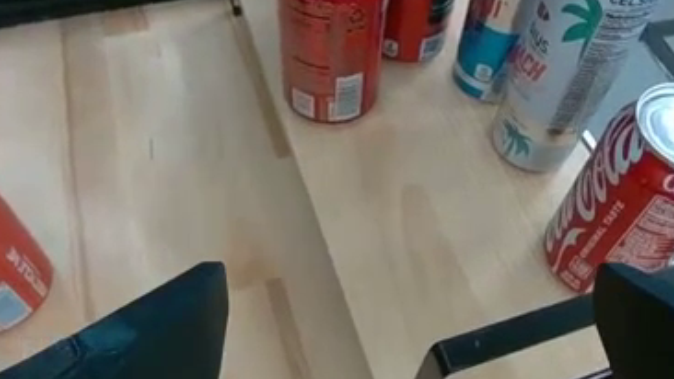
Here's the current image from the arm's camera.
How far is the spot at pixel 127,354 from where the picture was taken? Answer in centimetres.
approximately 7.2 centimetres
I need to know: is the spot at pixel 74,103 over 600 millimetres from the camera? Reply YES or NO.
NO
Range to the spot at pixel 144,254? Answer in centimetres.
approximately 40.2 centimetres
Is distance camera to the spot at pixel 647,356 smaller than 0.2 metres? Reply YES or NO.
YES
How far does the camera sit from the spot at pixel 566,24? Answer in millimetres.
approximately 298 millimetres
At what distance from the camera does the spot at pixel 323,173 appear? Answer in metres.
approximately 0.388 metres
